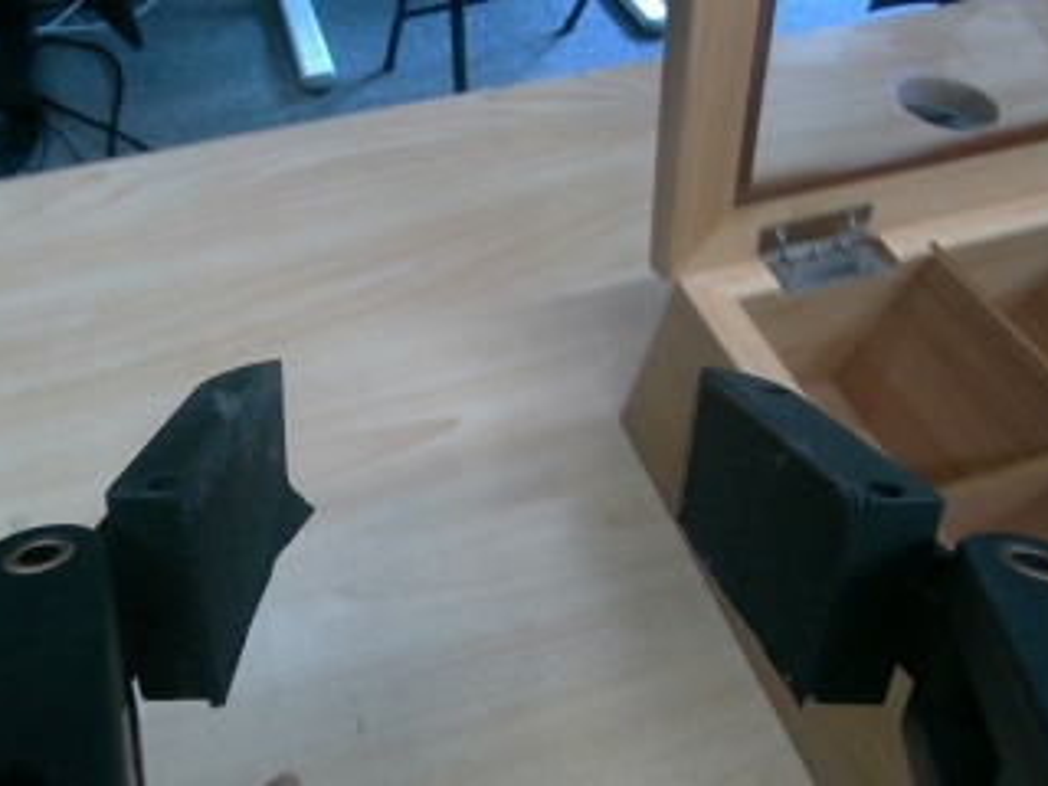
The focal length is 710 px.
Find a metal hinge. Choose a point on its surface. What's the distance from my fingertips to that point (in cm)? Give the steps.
Where the fingertips would meet: pixel (483, 440), depth ≈ 11.4 cm
Metal hinge: pixel (820, 250), depth ≈ 20.7 cm
Forward = object depth − fingertip depth = 20.7 − 11.4 = 9.3 cm
Right of the fingertips ≈ 10.7 cm
Down from the fingertips ≈ -4.9 cm
Straight-line distance = √(forward² + right² + down²) = √(9.3² + 10.7² + (-4.9)²) = 15.0 cm
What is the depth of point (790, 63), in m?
0.40
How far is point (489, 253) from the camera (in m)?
0.31
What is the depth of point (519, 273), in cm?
30.4
